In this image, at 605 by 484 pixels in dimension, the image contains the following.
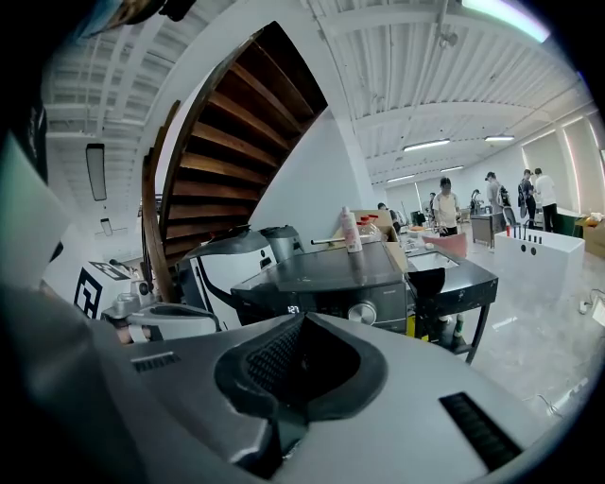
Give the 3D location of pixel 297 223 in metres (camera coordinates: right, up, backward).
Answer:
(-0.098, 0.267, -1.904)

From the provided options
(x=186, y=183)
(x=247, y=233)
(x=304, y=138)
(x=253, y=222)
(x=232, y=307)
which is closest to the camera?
(x=232, y=307)

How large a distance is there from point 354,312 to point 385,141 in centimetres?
386.4

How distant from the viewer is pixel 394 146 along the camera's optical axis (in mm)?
2851

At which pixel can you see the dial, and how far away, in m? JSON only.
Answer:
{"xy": [361, 313], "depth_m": 0.286}

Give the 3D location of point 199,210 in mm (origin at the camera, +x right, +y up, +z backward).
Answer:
(-1232, 391, -1445)

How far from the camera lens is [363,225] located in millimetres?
1019

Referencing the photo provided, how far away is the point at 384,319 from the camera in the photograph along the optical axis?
283mm

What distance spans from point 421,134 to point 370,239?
11.462ft

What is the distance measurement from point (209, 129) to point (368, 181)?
2.237 m

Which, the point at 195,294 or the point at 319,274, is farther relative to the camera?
the point at 195,294

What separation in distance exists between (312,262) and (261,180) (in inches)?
63.91

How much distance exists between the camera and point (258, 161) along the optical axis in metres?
1.538

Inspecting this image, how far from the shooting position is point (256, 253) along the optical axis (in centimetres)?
89.9

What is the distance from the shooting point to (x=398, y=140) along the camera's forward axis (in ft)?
8.426

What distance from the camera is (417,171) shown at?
3915mm

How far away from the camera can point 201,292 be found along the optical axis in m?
0.766
